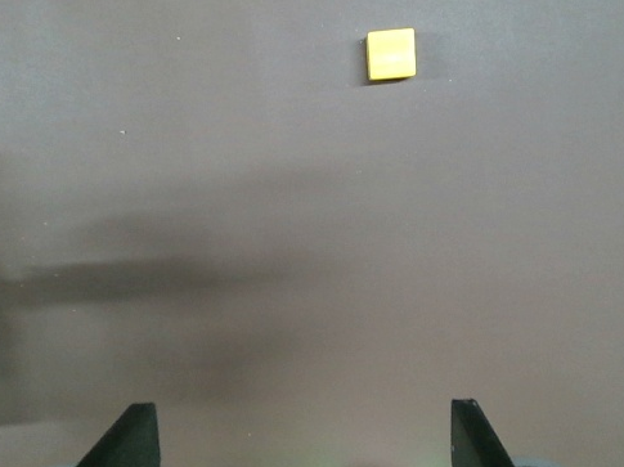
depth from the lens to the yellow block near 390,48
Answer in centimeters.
Depth: 55.1 cm.
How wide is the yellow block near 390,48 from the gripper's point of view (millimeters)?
Approximately 53 mm.
